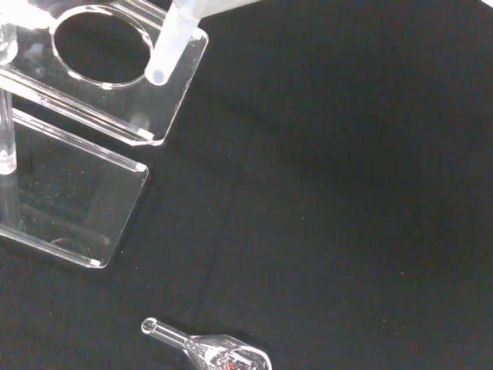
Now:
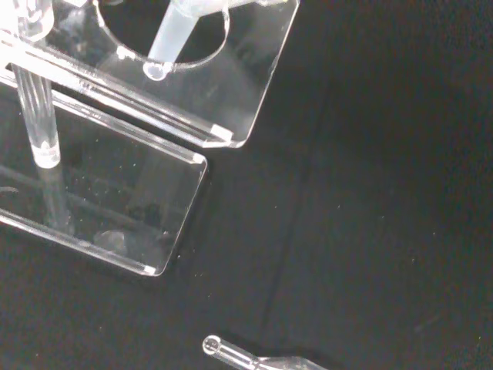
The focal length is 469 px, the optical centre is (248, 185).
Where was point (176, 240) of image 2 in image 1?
[119, 238]
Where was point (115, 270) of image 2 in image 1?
[65, 263]
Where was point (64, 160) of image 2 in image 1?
[19, 168]
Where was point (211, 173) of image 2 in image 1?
[152, 180]
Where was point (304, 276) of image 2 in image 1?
[233, 268]
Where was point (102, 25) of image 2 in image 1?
[56, 55]
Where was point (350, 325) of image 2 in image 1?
[272, 309]
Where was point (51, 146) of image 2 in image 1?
[8, 154]
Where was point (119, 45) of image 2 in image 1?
[68, 70]
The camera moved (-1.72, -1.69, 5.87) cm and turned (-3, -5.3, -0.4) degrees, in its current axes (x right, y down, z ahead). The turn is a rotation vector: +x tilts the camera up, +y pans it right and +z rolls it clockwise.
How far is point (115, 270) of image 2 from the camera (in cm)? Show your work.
In image 1: (65, 263)
Lens distortion: small
Corrected for the turn = (65, 263) rotated by (3, 5.3, 0.4) degrees = (114, 235)
Disparity in y = 235 - 270 = -35 px
Pixels from centre = 235 - 185 = 50 px
Depth = (focal length * move down - pixels from centre * move ahead) / disparity = (469 * (-1.69) - 50 * 5.87) / (-35) = (-792.61 - 293.5) / (-35) = -1086.11 / (-35) = 31.0 cm
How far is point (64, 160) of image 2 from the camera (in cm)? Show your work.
In image 1: (19, 168)
Lens distortion: small
Corrected for the turn = (19, 168) rotated by (3, 5.3, 0.4) degrees = (70, 143)
Disparity in y = 143 - 160 = -17 px
Pixels from centre = 143 - 185 = -42 px
Depth = (focal length * move down - pixels from centre * move ahead) / disparity = (469 * (-1.69) - (-42) * 5.87) / (-17) = (-792.61 - (-246.54)) / (-17) = -546.07 / (-17) = 32.1 cm
